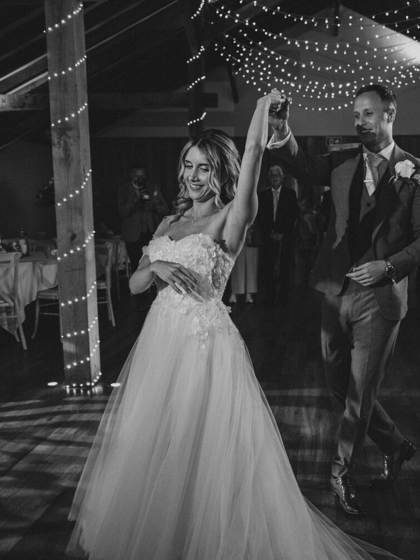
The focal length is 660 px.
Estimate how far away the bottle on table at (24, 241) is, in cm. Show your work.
Edge pixels: (21, 228), (25, 257)
Real size ≈ 26.0 cm
Size in pixels = √((25 - 21)² + (257 - 228)²) = 29 px
Distance = focal length × real size / size in pixels = 660 × 26.0 / 29 = 591.7 cm
